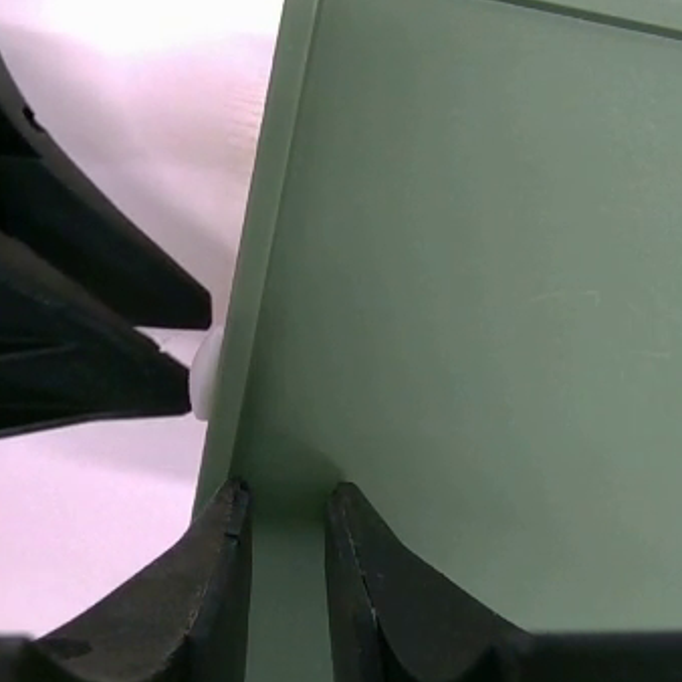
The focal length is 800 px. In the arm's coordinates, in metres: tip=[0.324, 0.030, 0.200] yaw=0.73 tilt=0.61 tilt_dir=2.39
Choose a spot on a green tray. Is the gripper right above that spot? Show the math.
Green tray: at (586, 275)
Where the gripper would land: (288, 494)
Offset right in the image ~ 0.052 m
Offset up in the image ~ 0.041 m
Image right, in the arm's axes = (cos(yaw), sin(yaw)) = (cos(0.73), sin(0.73)) = (0.745, 0.667)
Image up, in the arm's axes = (-sin(yaw), cos(yaw)) = (-0.667, 0.745)
Move = offset right * image right + offset up * image up = 0.052 * (0.745, 0.667) + 0.041 * (-0.667, 0.745) = (0.011, 0.065) m
Goal = tip + move = (0.324, 0.030) + (0.011, 0.065) = (0.335, 0.095) m
Distance to move = sqrt(0.011**2 + 0.065**2) = 0.066 m
Lined up (within 0.02 m)? 0.066 >= 0.02, so no
